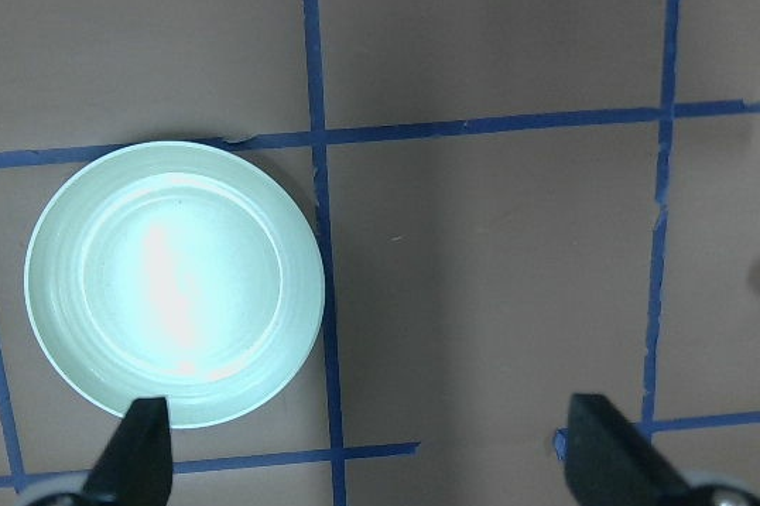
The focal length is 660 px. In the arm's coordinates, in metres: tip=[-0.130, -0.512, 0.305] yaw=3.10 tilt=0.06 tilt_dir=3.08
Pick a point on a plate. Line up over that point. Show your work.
Plate: at (174, 270)
Going straight down, the gripper lands at: (318, 219)
Error right in the image ≈ -0.100 m
Error up in the image ≈ -0.032 m
Image right, in the arm's axes = (cos(yaw), sin(yaw)) = (cos(3.10), sin(3.10)) = (-0.999, 0.042)
Image up, in the arm's axes = (-sin(yaw), cos(yaw)) = (-0.042, -0.999)
Move = error right × image right + error up × image up = -0.100 × (-0.999, 0.042) + (-0.032) × (-0.042, -0.999) = (0.101, 0.028) m
Goal = tip + move = (-0.130, -0.512) + (0.101, 0.028) = (-0.029, -0.484) m
Length of the move = √(0.101² + 0.028²) = 0.105 m
Lined up before moving (within 0.02 m)? 0.105 ≥ 0.02, so no
